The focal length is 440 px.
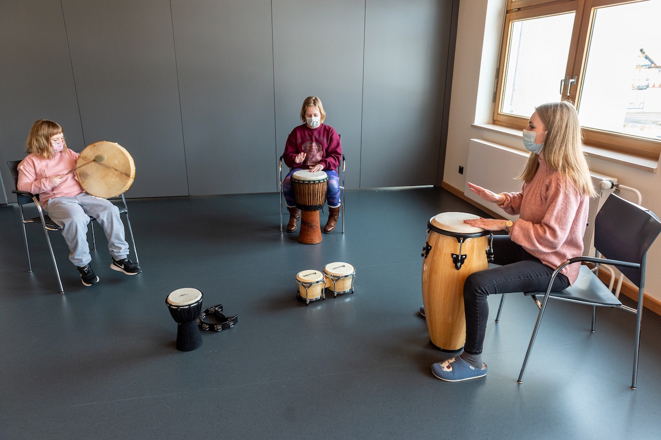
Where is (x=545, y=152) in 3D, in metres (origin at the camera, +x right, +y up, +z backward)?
(0.95, 0.30, -1.95)

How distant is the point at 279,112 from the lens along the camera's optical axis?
184 inches

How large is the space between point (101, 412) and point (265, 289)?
3.87 feet

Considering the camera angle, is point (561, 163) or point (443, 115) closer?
point (561, 163)

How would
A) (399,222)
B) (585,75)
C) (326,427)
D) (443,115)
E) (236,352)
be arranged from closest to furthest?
(326,427)
(236,352)
(585,75)
(399,222)
(443,115)

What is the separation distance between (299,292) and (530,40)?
126 inches

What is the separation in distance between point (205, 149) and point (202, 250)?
1.61 m

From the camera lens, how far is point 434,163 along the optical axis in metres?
5.21

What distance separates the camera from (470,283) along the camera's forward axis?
1.94 metres

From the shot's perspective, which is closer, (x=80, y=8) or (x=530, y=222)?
(x=530, y=222)

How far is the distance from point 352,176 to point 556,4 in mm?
2486

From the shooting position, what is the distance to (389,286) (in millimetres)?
2855

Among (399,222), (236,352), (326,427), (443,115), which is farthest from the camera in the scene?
(443,115)

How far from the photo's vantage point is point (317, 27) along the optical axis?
448cm

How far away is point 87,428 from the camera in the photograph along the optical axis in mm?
1728

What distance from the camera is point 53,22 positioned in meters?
4.07

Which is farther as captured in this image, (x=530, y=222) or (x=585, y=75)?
(x=585, y=75)

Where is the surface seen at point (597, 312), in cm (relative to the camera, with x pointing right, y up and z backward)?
(155, -53, -256)

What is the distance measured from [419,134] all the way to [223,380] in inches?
150

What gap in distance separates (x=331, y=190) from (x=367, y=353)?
178cm

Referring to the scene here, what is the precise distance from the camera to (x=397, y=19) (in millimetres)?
4625

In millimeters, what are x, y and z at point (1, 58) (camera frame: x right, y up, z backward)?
(-3035, 1488, -4078)

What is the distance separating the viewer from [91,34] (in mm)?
4160
